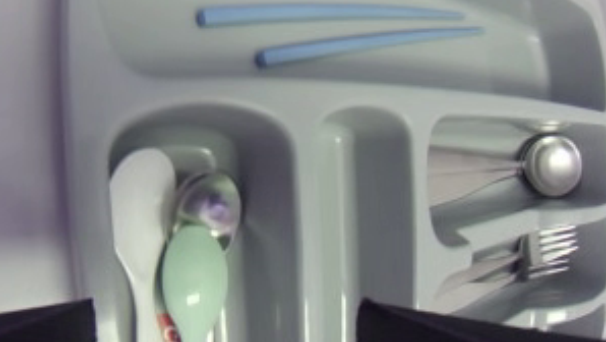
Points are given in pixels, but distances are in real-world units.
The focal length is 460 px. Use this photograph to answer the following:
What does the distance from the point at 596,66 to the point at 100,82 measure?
1.108ft

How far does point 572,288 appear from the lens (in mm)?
290

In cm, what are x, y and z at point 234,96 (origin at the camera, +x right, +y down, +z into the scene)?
(-2.0, -2.2, 13.6)

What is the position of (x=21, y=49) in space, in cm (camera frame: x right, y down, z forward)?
(-9.4, -4.3, 13.2)

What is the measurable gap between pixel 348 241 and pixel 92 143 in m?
0.113

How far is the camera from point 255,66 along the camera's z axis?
183mm

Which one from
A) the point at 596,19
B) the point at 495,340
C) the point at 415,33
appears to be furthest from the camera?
the point at 596,19

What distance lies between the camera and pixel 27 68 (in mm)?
134

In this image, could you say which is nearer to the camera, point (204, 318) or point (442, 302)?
point (204, 318)

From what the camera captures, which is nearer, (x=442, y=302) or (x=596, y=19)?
(x=442, y=302)

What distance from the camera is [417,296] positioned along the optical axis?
6.74 inches

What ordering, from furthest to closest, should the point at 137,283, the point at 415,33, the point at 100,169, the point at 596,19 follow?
the point at 596,19 > the point at 415,33 > the point at 137,283 > the point at 100,169

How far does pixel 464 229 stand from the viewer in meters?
0.225

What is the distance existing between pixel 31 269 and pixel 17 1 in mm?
94

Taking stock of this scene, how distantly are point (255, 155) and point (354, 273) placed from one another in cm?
7.2

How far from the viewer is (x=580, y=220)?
0.270 meters

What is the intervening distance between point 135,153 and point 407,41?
0.160m

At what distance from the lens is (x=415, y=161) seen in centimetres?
17.1

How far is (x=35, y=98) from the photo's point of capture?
0.444 feet

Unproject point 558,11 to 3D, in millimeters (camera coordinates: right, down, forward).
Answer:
(187, -114, 283)

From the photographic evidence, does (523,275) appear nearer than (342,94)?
No

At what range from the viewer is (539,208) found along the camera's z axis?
0.906 ft

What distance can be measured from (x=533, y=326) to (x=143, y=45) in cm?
28.1
